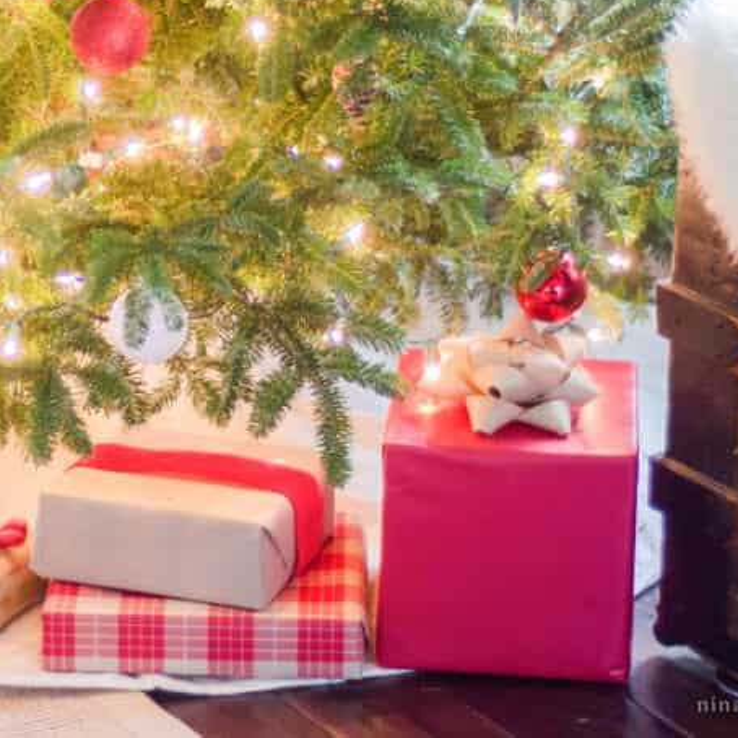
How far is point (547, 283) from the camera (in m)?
3.494
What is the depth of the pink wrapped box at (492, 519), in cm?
350.4
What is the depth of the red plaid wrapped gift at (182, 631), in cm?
356.3
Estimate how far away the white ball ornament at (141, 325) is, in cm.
332.5
